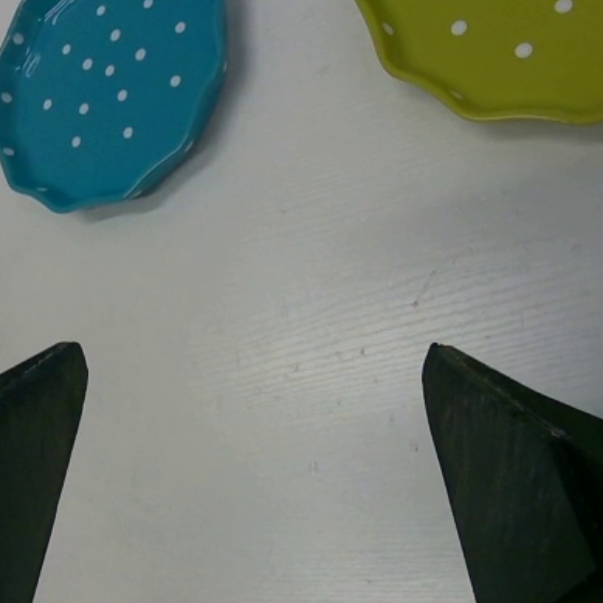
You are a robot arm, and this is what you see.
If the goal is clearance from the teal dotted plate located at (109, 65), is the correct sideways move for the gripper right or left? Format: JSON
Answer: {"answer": "right"}
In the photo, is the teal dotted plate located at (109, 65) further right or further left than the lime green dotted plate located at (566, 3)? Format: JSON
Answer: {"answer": "left"}
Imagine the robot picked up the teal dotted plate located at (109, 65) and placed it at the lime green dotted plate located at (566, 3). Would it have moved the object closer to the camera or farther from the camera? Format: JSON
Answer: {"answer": "closer"}
